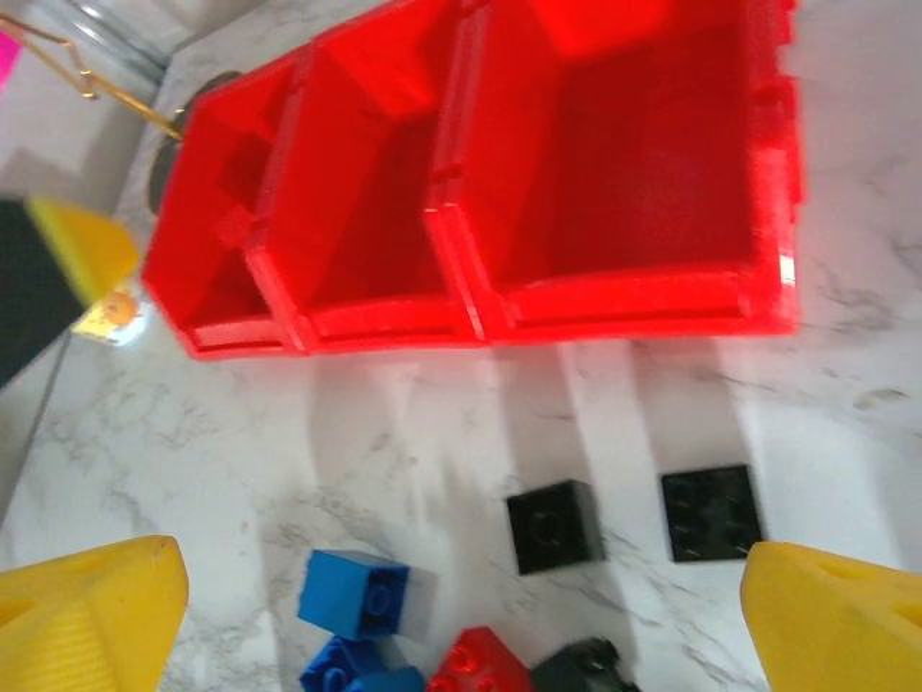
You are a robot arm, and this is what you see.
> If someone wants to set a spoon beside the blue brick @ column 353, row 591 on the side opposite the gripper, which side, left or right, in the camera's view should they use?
left
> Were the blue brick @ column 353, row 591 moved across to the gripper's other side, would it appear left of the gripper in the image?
no
